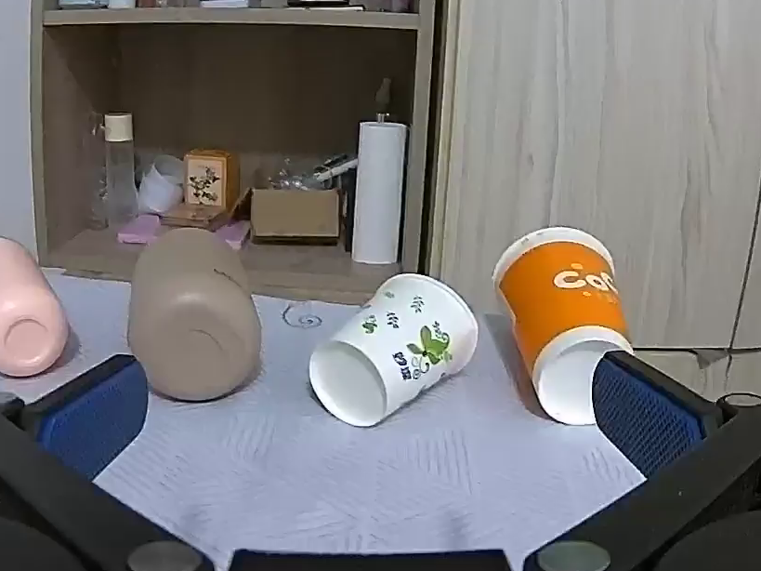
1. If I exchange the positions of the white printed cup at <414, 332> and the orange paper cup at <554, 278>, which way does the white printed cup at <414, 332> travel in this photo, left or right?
right
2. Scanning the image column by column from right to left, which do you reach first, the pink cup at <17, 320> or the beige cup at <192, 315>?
the beige cup
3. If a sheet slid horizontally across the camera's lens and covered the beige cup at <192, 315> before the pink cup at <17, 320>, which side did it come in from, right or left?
right
